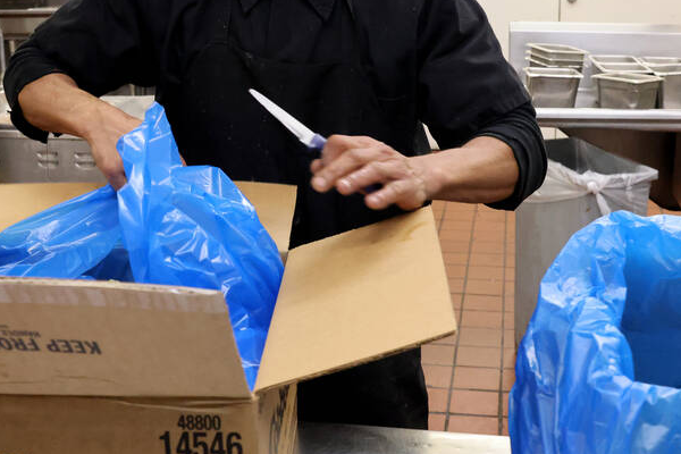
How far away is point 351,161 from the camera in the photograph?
3.34ft

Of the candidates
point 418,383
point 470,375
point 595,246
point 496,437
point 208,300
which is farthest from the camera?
point 470,375

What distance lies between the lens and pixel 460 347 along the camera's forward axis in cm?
317

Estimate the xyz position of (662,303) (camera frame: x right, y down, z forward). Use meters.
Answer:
(0.37, 0.09, 1.04)

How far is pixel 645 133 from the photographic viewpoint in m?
3.16

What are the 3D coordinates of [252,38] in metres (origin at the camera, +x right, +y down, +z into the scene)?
(-0.15, -0.31, 1.46)

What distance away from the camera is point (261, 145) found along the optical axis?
4.80ft

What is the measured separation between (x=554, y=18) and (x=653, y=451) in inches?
186

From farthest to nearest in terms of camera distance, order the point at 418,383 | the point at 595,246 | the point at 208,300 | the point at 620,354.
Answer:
the point at 418,383, the point at 595,246, the point at 620,354, the point at 208,300

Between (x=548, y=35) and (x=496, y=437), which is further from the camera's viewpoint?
(x=548, y=35)

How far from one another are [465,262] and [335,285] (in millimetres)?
3151

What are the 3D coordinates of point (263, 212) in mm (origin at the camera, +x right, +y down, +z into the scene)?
(-93, -18, 1092)

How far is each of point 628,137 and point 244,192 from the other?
7.72 ft

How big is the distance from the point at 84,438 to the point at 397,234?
378mm

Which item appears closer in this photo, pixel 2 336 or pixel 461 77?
pixel 2 336

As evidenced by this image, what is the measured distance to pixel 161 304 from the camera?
0.63 metres

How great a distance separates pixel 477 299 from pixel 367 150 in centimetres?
264

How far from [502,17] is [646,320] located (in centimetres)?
436

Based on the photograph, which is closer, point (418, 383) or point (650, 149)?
point (418, 383)

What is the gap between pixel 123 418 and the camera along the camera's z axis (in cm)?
74

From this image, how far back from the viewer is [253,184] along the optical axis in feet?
3.77

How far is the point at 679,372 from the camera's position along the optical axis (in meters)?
1.07

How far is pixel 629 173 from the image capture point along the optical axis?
9.24 ft
